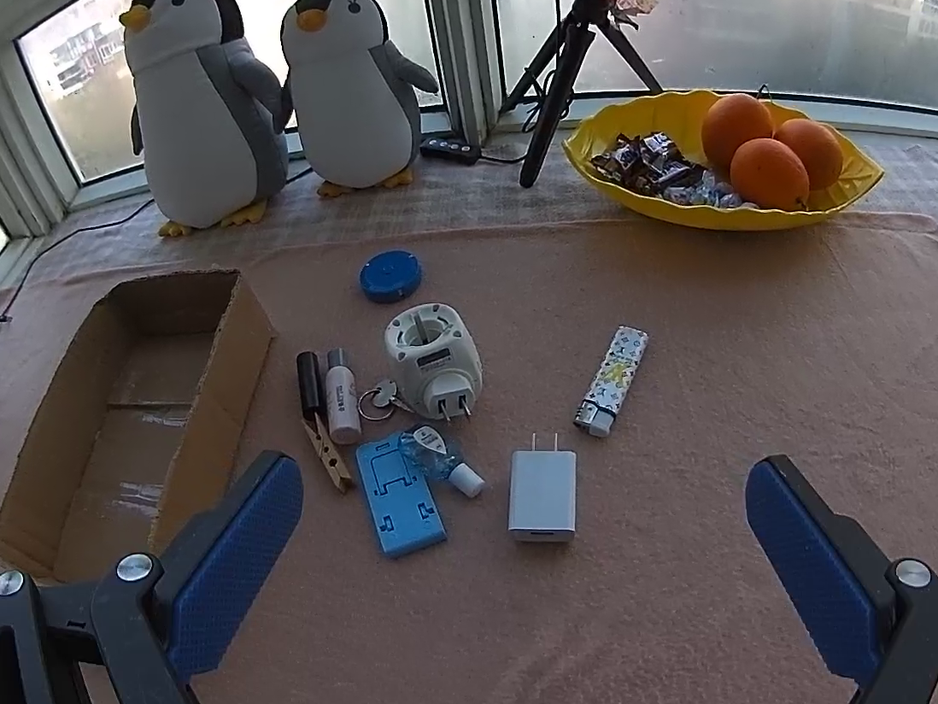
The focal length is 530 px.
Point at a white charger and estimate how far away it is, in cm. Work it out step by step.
Position in the image: (541, 476)
Edges: (510, 488), (575, 489)
Apparent size = √((575 - 510)² + (489 - 488)²) = 65 px
Real size ≈ 3.4 cm
Distance = focal length × real size / apparent size = 530 × 3.4 / 65 = 27.7 cm
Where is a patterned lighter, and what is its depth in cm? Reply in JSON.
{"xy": [616, 372], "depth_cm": 32.8}
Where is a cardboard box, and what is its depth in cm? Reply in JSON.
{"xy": [132, 441], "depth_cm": 31.7}
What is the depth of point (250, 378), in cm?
34.3
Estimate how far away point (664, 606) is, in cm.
23.3
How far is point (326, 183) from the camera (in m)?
0.53
